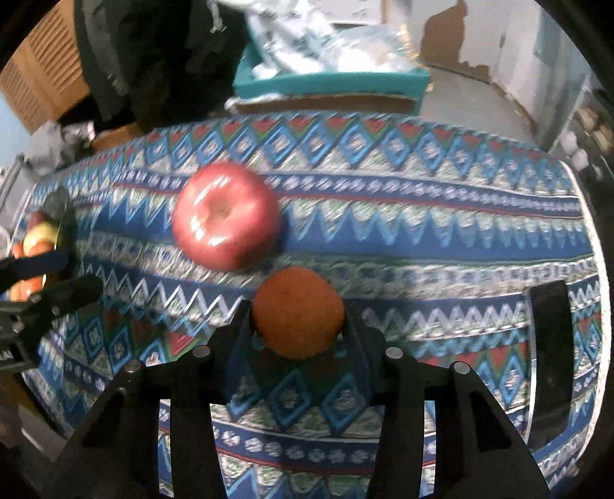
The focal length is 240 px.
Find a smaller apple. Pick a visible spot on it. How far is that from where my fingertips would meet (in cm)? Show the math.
Where the fingertips would meet: at (299, 313), depth ≈ 12.9 cm
Smaller apple: at (226, 212), depth ≈ 13.0 cm
Forward = object depth - fingertip depth = 13.0 - 12.9 = 0.1 cm
Right of the fingertips ≈ -4.1 cm
Down from the fingertips ≈ -5.7 cm
Distance = √(forward² + right² + down²) = √(0.1² + (-4.1)² + (-5.7)²) = 7.0 cm
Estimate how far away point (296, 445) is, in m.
0.115
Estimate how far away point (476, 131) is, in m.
0.179
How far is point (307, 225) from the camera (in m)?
0.183
